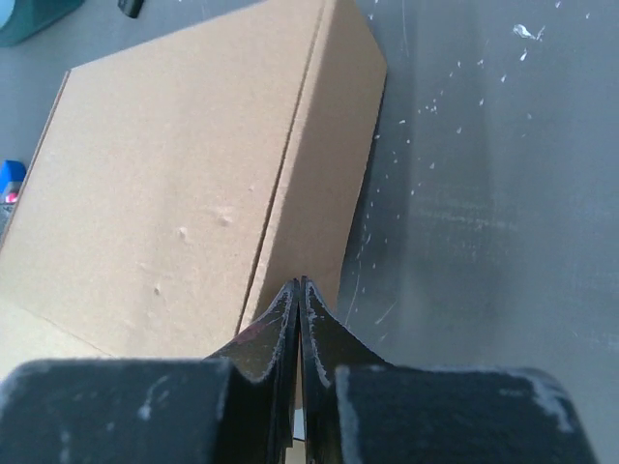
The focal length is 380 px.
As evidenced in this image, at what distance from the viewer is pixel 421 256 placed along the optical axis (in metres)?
0.197

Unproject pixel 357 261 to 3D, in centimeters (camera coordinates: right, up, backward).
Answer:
(2.8, -1.5, -21.9)

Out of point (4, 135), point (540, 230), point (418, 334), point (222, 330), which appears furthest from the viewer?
point (4, 135)

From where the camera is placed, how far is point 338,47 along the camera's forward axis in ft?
0.518

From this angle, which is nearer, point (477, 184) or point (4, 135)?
point (477, 184)

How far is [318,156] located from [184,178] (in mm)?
64

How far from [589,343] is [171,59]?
0.804ft

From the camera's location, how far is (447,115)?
7.40 inches

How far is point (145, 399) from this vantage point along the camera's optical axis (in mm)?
31

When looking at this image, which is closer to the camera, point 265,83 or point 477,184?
point 265,83

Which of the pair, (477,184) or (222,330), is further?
(477,184)

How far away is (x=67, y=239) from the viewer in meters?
0.227

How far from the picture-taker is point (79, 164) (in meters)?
0.242

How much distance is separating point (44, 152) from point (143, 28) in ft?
0.489

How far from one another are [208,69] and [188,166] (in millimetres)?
51

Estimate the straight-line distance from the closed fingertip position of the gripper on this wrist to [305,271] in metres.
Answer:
0.014

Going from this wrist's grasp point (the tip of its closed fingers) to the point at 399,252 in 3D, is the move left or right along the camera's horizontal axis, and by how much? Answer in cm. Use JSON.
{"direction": "right", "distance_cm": 5.2}

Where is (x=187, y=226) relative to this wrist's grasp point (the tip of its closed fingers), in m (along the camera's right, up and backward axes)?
(-0.050, 0.024, -0.017)

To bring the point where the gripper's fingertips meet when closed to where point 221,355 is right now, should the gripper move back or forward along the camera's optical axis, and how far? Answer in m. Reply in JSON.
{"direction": "back", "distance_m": 0.069}

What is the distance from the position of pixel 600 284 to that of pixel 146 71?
0.255 meters

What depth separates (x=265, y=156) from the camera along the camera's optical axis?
150mm

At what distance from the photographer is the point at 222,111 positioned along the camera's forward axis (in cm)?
16.9

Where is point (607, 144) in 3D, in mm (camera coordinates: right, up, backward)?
(120, 37, -151)

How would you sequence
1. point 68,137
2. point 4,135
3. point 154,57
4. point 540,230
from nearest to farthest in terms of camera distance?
point 540,230
point 154,57
point 68,137
point 4,135

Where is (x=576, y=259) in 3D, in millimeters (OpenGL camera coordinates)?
(113, -10, -158)

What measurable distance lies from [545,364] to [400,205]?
99 mm

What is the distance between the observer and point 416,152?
0.198 meters
